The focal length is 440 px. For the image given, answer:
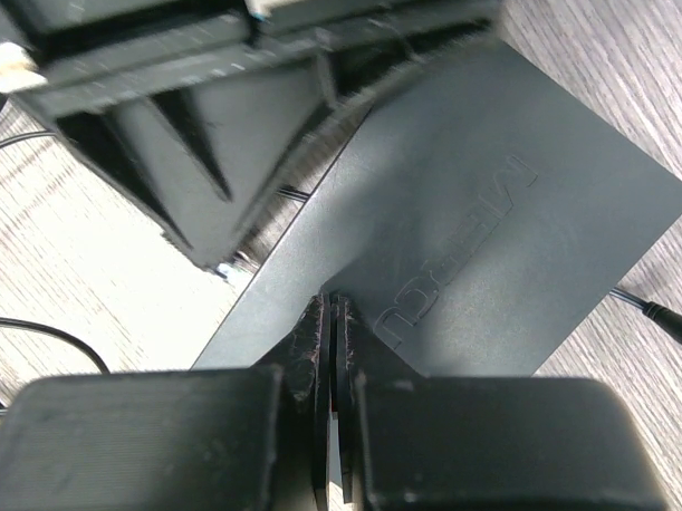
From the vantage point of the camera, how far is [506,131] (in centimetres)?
13.4

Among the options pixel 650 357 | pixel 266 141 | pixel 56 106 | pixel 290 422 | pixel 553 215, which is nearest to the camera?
pixel 290 422

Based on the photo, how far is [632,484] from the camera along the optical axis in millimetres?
29

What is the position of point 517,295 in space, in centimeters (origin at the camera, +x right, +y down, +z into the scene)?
(6.0, 1.3, 14.7)

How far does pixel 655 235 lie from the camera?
5.39 inches

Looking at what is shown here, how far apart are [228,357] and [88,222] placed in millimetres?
82

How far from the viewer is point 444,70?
131mm

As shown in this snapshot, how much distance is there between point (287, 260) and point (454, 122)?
0.071 m

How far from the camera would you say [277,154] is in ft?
0.398

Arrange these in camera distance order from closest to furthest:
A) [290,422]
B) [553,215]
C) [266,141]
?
[290,422]
[266,141]
[553,215]

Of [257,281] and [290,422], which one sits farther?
[257,281]

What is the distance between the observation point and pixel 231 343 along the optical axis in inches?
6.39

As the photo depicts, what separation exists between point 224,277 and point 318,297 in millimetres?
52

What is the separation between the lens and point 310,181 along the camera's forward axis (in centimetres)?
16.9

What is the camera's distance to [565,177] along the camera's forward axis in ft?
0.445

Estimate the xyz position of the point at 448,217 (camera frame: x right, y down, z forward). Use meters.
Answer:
(0.035, -0.013, 0.143)

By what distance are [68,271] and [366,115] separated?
0.141 m

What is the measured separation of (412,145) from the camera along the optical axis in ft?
0.452

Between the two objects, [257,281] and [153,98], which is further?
[257,281]

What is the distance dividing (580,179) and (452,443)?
129mm

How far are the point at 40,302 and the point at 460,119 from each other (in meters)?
0.186

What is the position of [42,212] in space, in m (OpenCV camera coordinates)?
(-0.123, -0.018, 0.180)

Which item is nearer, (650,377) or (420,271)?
(420,271)
